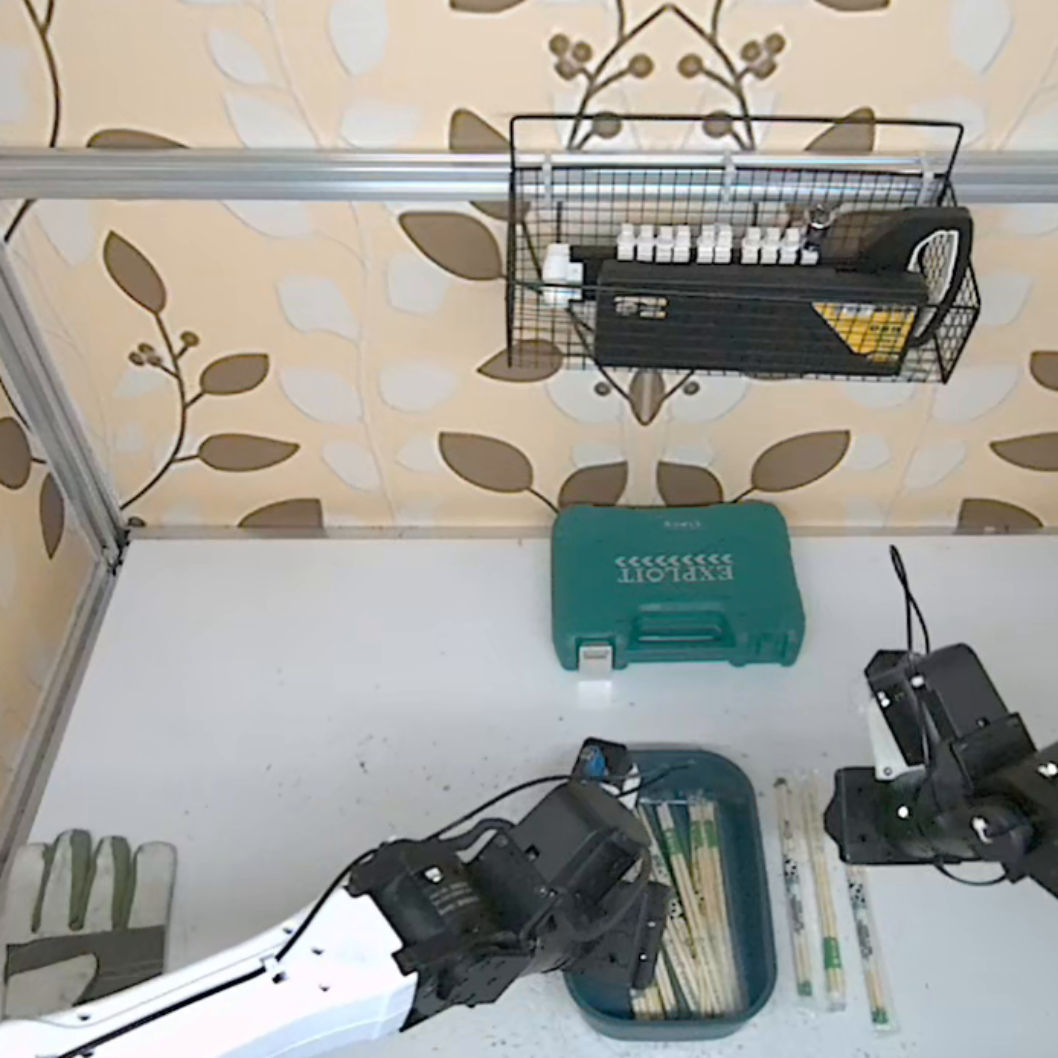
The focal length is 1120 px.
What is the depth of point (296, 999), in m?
0.50
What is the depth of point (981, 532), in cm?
126.1
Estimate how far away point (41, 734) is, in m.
1.13
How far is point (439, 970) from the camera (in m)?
0.54
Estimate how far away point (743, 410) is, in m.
1.13
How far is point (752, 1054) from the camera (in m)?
0.88
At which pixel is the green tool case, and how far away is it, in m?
(634, 583), 1.117 m
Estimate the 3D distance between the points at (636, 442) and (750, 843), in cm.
45.3
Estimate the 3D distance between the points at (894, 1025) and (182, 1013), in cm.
60.8
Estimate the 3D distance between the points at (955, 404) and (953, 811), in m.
0.63
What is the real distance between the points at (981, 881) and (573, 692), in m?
0.48
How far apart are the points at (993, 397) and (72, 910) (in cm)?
98.3
